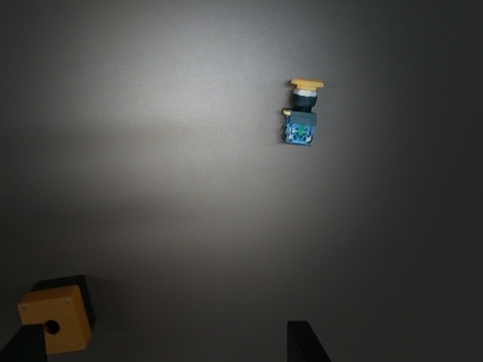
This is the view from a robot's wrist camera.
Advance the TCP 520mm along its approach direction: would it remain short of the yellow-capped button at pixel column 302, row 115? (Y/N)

N

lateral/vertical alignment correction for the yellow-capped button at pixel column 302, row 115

Right by 144mm / up by 99mm

